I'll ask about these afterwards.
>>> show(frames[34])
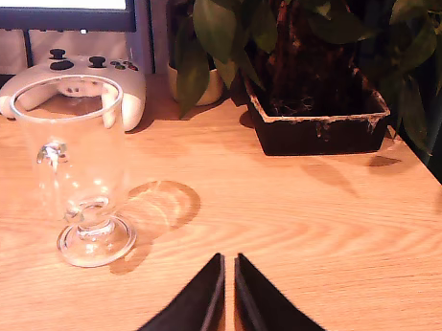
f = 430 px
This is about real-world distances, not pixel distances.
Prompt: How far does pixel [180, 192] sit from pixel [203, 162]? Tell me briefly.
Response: distance from pixel [203, 162] to pixel [180, 192] is roughly 5.0 cm

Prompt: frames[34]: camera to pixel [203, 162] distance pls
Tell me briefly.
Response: The z-distance from the camera to pixel [203, 162] is 40.0 cm.

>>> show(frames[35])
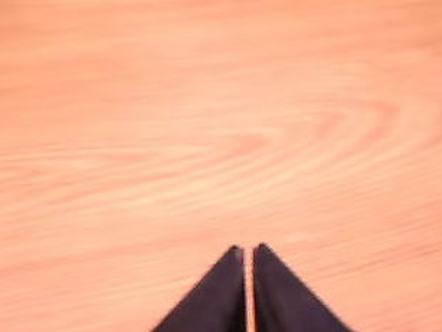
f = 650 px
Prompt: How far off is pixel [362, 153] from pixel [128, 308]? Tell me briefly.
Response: Pixel [128, 308] and pixel [362, 153] sit about 11.6 cm from each other.

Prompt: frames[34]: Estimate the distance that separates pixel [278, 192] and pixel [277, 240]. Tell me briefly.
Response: Between pixel [278, 192] and pixel [277, 240], the distance is 6.0 cm.

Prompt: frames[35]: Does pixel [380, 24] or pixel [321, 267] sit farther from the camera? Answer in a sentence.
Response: As for pixel [380, 24] and pixel [321, 267], the farther away is pixel [380, 24].

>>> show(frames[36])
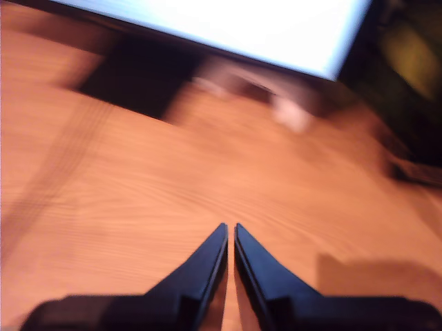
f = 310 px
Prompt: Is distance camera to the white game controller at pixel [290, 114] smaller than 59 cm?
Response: yes

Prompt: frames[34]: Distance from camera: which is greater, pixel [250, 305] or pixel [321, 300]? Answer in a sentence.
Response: Comparing how far pixel [250, 305] and pixel [321, 300] are from the camera, the farther is pixel [321, 300].

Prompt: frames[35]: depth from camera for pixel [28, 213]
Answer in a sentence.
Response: The estimated depth of pixel [28, 213] from the camera is 26.1 cm.

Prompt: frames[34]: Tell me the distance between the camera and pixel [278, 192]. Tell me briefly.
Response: The camera's distance to pixel [278, 192] comes out to 36.8 cm.

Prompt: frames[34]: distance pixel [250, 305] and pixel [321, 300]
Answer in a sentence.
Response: The segment joining pixel [250, 305] and pixel [321, 300] has a length of 19.4 cm.

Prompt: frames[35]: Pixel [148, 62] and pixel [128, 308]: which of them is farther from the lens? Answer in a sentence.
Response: Given pixel [148, 62] and pixel [128, 308], the farther one from the lens is pixel [148, 62].

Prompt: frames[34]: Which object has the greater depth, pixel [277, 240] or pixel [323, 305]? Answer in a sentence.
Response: Of pixel [277, 240] and pixel [323, 305], the one sitting further away is pixel [277, 240].

